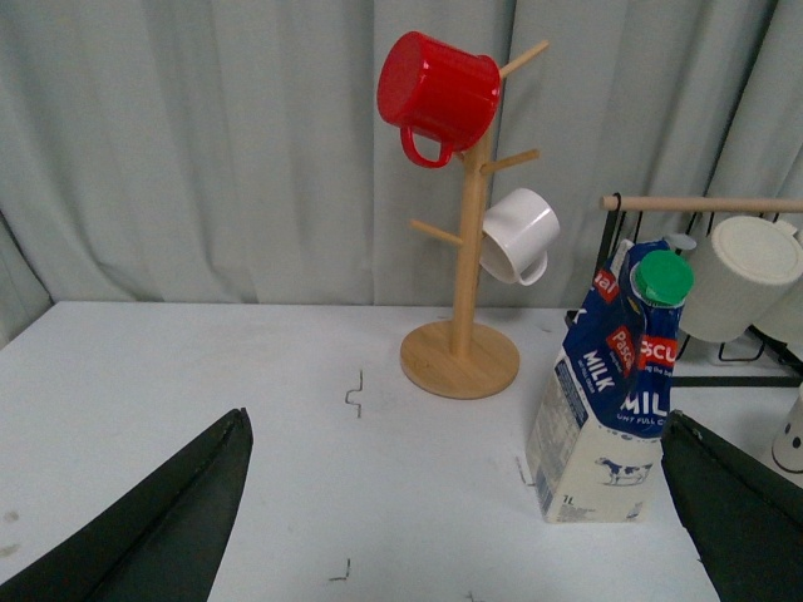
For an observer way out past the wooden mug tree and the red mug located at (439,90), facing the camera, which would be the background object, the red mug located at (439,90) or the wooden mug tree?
the red mug
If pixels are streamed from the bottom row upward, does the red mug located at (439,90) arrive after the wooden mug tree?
yes
